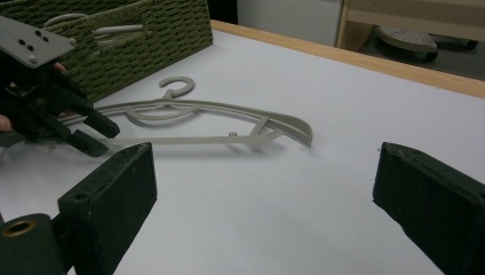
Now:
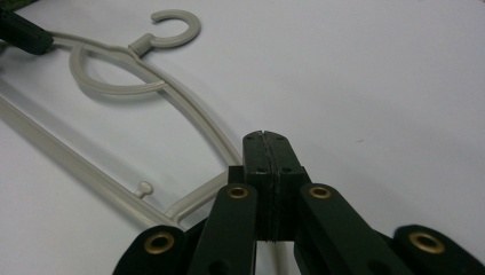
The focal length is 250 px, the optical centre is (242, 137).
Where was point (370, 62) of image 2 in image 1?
[370, 130]
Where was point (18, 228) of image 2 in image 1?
[144, 242]
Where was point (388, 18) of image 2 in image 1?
[378, 101]
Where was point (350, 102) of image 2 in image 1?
[361, 156]
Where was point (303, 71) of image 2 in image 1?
[326, 136]
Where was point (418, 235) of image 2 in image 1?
on the gripper
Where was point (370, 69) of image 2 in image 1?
[370, 135]
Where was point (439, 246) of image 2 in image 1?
on the gripper
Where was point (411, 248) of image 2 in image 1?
on the gripper
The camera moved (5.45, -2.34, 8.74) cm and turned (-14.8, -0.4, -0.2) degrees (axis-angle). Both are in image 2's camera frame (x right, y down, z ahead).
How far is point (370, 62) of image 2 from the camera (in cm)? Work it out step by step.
Same point in image 1: (370, 130)
Lens distortion: small
Corrected for the turn = (370, 130) rotated by (14.8, 0.4, 0.2) degrees = (378, 64)
Disparity in x = 378 - 370 = 8 px, too small to triangulate
Depth by eye ≈ 21.1 cm
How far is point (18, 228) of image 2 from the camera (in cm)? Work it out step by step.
Same point in image 1: (144, 242)
Lens distortion: small
Corrected for the turn = (144, 242) rotated by (14.8, 0.4, 0.2) degrees = (152, 172)
Disparity in x = 152 - 18 = 134 px
Pixels from centre = 152 - 242 = -90 px
Depth = (focal length × move right - pixels from centre × move ahead) / disparity = (250 × 5.45 - (-90) × 8.74) / 134 = (1362.5 - (-786.6)) / 134 = 2149.1 / 134 = 16.0 cm
